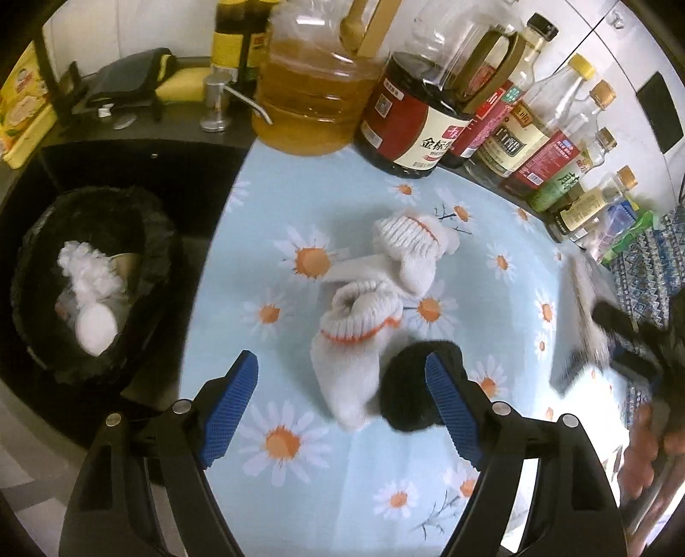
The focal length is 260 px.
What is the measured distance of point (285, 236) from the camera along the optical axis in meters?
0.204

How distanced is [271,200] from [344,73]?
0.408 ft

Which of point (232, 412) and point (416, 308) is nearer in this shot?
point (232, 412)

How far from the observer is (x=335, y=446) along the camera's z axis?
16.2 cm

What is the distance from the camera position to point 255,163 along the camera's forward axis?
0.219 metres

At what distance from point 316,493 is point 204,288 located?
0.168 metres

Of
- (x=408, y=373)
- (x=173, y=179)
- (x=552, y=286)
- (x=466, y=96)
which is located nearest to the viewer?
(x=408, y=373)

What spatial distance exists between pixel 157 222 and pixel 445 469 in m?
0.366

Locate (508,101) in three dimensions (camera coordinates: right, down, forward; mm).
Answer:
(178, -199, 192)

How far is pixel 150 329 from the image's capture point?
221 mm

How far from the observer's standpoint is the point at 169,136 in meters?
0.206

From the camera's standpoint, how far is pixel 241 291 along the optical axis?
0.179 m

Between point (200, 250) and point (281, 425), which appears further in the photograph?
point (200, 250)

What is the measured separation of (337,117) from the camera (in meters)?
0.206

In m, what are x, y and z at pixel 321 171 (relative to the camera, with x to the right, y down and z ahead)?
(-0.022, -0.110, 0.238)

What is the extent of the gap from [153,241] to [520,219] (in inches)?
18.67

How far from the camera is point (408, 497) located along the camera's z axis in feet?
0.520
